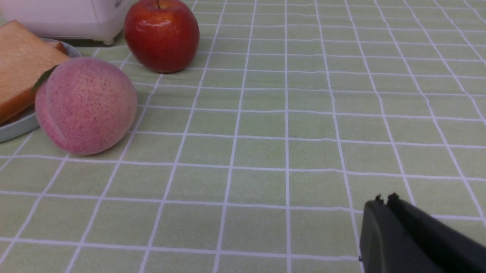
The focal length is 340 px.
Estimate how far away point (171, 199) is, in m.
0.27
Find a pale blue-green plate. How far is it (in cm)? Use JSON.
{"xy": [16, 126], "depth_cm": 30.8}
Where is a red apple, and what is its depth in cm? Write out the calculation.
Position in the image: (161, 34)
Edge pixels: (124, 36), (199, 36)
Size in pixels = 199 - 124 = 75 px
True size ≈ 7.8 cm
Distance = focal length · true size / size in pixels = 340 · 7.8 / 75 = 35.4 cm
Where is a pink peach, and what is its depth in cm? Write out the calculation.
Position in the image: (86, 105)
Edge pixels: (51, 140), (121, 70)
Size in pixels = √((121 - 51)² + (140 - 70)²) = 99 px
True size ≈ 7.8 cm
Distance = focal length · true size / size in pixels = 340 · 7.8 / 99 = 26.8 cm
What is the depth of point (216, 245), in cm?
23.8
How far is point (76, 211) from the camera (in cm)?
26.1
